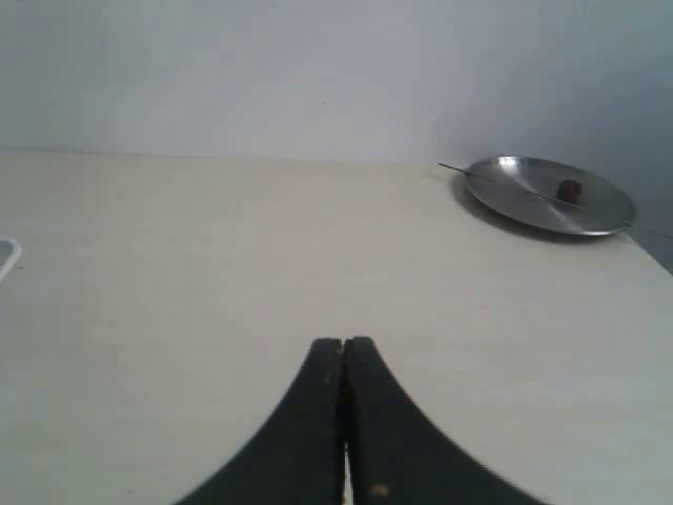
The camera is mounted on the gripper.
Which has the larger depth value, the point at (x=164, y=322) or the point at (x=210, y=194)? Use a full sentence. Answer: Depth comparison of the point at (x=164, y=322) and the point at (x=210, y=194): the farther is the point at (x=210, y=194).
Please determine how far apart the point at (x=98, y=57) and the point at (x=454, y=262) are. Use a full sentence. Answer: The direct distance between the point at (x=98, y=57) and the point at (x=454, y=262) works out to 45.5 cm.
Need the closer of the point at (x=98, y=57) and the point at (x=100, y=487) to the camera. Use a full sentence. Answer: Weighing the point at (x=98, y=57) against the point at (x=100, y=487) for camera distance, the nearer is the point at (x=100, y=487).
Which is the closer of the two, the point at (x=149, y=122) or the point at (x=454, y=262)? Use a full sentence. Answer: Looking at the point at (x=149, y=122) and the point at (x=454, y=262), the camera sits closer to the point at (x=454, y=262).
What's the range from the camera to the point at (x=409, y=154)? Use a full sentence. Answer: The distance from the camera to the point at (x=409, y=154) comes out to 70.0 cm.
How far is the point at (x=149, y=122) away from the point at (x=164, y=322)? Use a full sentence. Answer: The direct distance between the point at (x=149, y=122) and the point at (x=164, y=322) works out to 32.3 cm.
